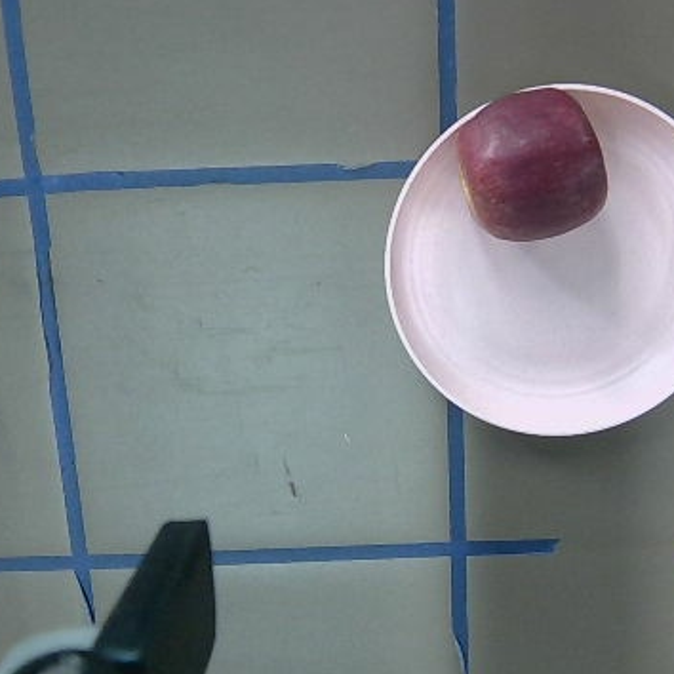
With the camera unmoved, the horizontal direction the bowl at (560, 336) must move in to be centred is left.
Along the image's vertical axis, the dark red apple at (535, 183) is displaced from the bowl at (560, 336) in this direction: up.
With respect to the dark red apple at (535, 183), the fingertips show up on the left side of the frame.
